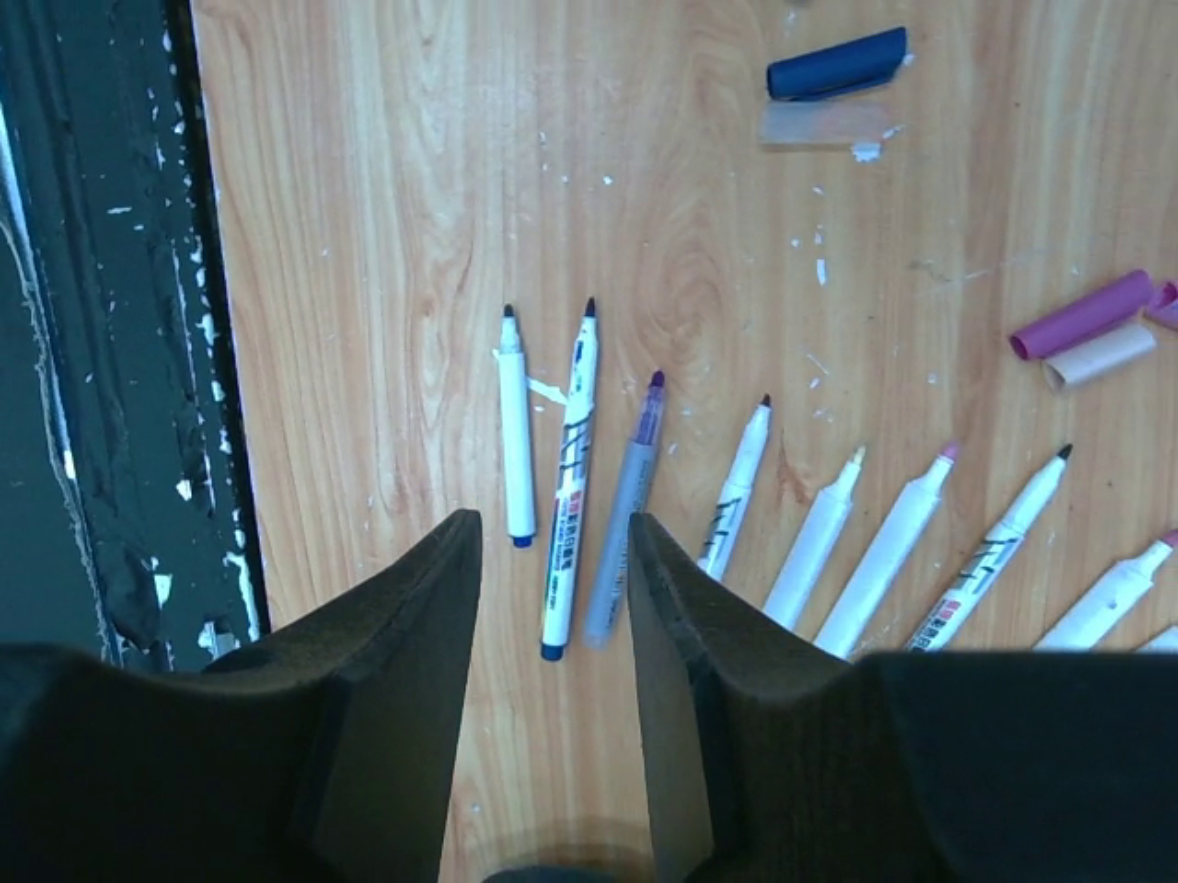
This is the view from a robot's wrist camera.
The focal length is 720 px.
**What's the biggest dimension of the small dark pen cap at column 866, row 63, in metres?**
Maybe 0.042 metres.

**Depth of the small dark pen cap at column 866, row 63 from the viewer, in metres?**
I'd say 0.219 metres.

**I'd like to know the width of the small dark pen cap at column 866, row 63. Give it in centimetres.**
Looks like 1.4 centimetres.

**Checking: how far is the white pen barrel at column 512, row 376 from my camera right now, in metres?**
Looks like 0.252 metres.

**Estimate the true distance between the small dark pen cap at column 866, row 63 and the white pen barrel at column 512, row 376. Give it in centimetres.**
They're about 15.0 centimetres apart.

